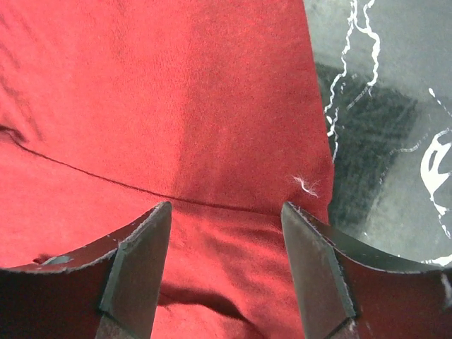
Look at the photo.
[INFO] distance, fingertips to the cloth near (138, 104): 7.7 centimeters.
